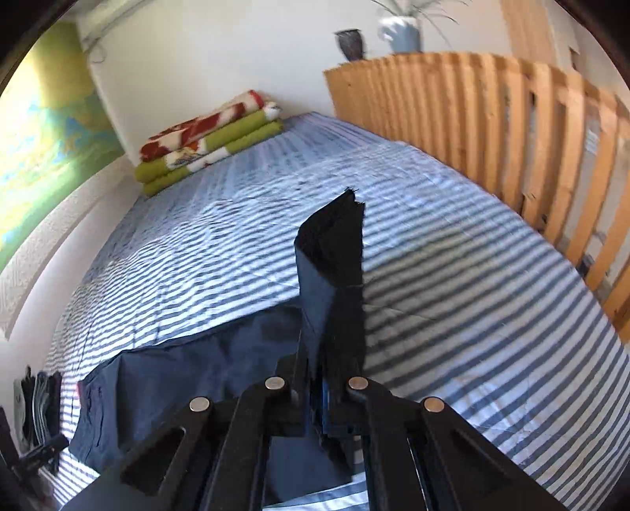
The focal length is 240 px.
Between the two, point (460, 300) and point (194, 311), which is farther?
point (194, 311)

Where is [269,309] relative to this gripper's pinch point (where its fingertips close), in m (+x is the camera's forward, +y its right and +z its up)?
(0.162, -0.058, -0.007)

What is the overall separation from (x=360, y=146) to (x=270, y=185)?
30.4cm

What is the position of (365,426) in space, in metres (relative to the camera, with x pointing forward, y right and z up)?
(0.061, 0.015, -0.046)

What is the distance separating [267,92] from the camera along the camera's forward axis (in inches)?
48.82

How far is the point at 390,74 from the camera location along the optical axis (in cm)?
48.0

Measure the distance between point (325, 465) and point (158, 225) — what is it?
872mm

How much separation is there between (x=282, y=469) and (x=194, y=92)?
5.923ft

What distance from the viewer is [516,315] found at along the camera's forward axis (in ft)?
0.644

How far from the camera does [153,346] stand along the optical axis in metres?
0.303

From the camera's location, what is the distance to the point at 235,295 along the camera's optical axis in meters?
0.338

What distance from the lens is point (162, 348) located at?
0.966ft

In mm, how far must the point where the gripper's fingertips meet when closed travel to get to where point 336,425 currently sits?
65

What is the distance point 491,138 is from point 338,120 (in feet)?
2.906

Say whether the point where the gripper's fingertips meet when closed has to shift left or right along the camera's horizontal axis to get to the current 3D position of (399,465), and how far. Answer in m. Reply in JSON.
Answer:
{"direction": "right", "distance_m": 0.019}

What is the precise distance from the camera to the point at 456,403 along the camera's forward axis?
6.59 inches

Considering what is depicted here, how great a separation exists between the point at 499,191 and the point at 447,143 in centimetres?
17.6

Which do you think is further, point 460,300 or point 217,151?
point 217,151

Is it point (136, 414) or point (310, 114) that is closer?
point (136, 414)

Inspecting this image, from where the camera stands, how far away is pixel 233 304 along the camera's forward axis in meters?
0.326

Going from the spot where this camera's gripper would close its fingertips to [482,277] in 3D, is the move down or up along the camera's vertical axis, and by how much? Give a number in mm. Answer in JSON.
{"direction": "up", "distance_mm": 31}

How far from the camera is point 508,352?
176 millimetres

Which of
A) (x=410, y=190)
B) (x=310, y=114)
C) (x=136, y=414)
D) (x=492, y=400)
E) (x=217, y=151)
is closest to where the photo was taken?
(x=492, y=400)

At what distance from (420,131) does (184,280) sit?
651 millimetres

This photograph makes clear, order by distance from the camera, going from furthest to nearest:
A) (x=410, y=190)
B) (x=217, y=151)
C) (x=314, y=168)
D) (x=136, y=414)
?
(x=217, y=151) > (x=314, y=168) > (x=410, y=190) > (x=136, y=414)

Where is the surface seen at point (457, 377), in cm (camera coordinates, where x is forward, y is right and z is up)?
(18.3, 13.2, -9.7)

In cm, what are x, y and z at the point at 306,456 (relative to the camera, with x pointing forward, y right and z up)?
(17.2, -0.9, -16.4)
